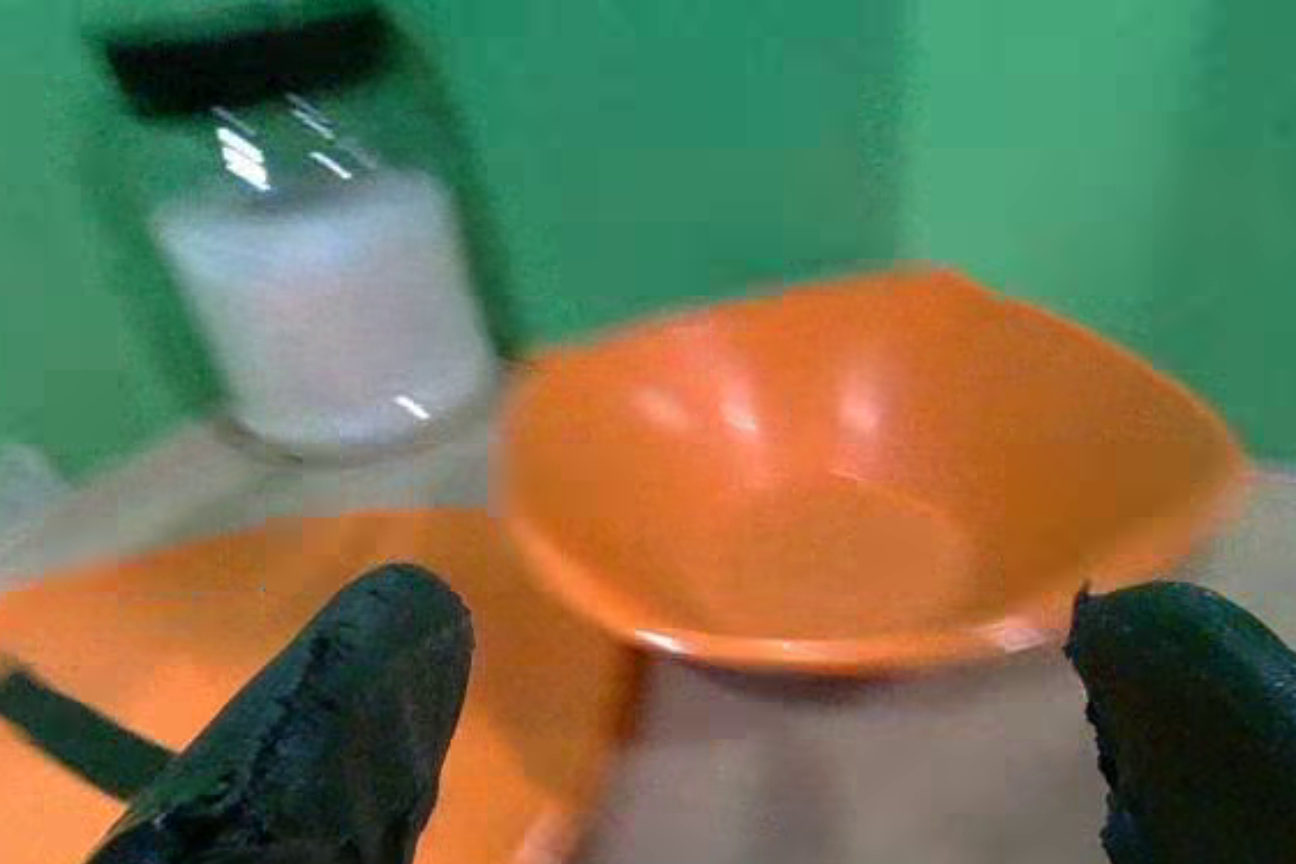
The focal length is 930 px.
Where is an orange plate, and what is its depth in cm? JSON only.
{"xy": [876, 472], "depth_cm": 31.8}
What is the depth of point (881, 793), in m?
0.23
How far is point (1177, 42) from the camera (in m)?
0.26
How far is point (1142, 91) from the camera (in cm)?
26.8
